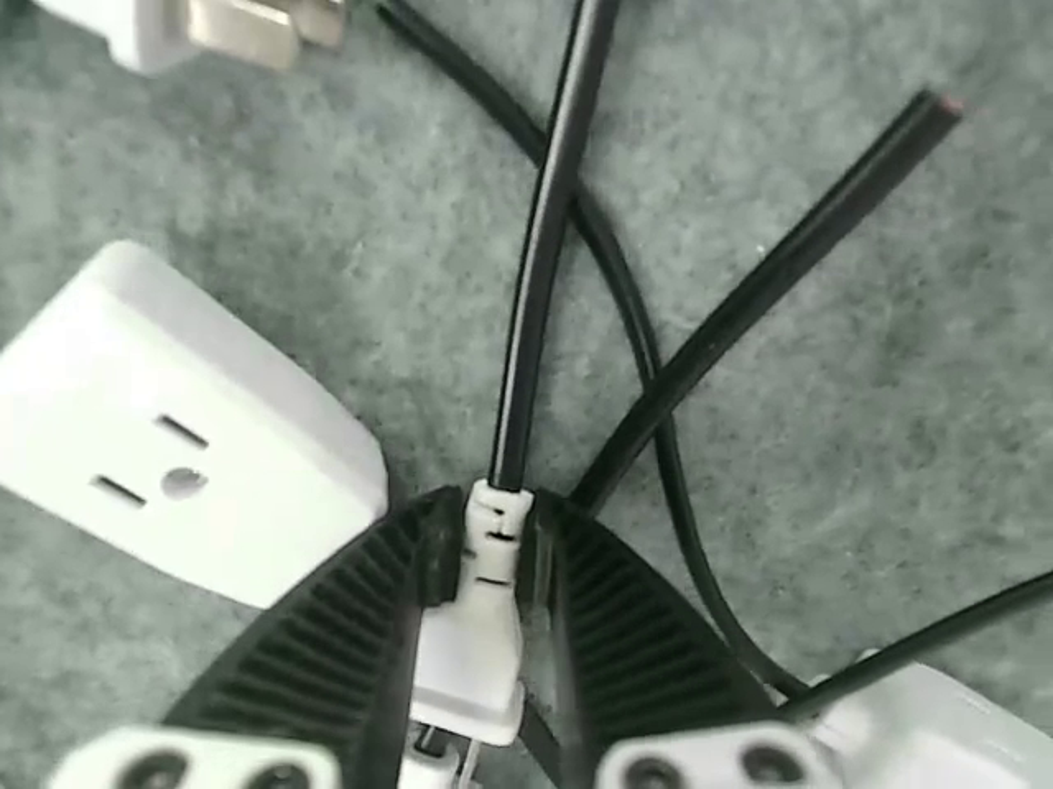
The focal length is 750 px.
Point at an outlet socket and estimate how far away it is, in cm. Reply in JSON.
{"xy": [163, 442], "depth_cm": 10.4}
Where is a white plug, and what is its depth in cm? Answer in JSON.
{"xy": [471, 648], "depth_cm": 12.5}
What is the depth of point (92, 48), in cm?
10.4
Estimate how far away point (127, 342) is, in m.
0.10
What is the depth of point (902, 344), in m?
0.12
